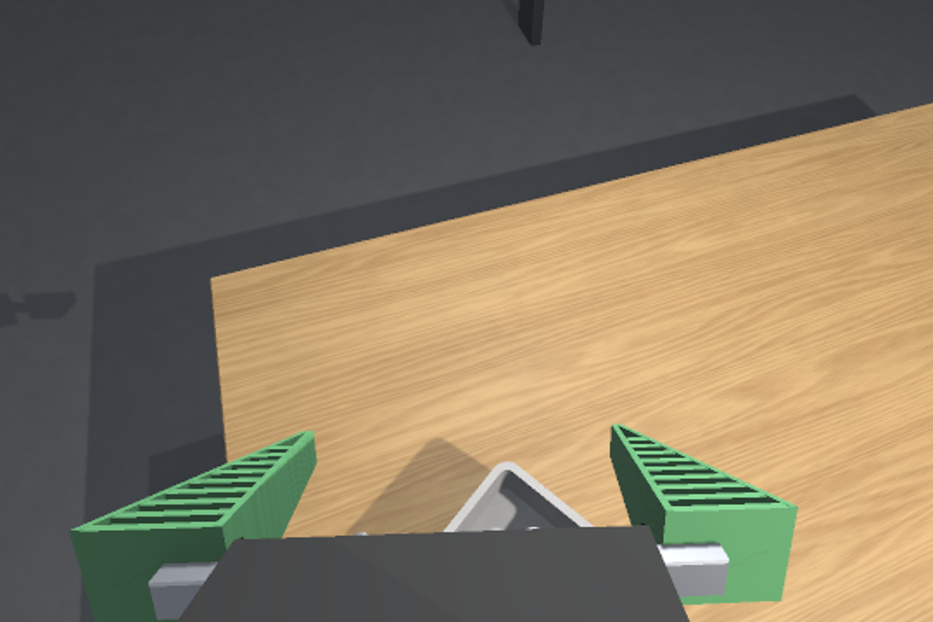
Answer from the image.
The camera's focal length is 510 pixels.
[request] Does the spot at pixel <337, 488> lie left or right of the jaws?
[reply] left
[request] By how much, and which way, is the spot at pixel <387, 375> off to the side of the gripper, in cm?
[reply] left by 9.9 cm
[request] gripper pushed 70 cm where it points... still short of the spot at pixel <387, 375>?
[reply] no
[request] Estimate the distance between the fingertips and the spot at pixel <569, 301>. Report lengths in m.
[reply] around 0.413 m
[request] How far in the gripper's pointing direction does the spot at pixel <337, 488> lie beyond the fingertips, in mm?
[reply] around 255 mm
